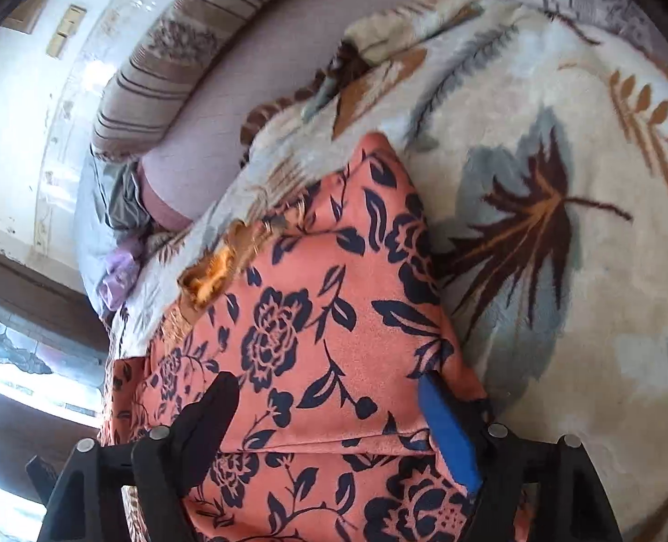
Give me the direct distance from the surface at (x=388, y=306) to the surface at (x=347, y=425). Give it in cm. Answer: 5.8 centimetres
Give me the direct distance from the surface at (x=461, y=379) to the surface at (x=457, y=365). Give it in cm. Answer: 0.6 centimetres
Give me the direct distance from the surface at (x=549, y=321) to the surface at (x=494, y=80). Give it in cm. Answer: 18.8 centimetres
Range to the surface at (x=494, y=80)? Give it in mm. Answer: 159 millimetres
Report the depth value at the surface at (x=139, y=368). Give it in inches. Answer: 14.7 inches
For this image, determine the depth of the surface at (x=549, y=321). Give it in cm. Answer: 9.2 centimetres
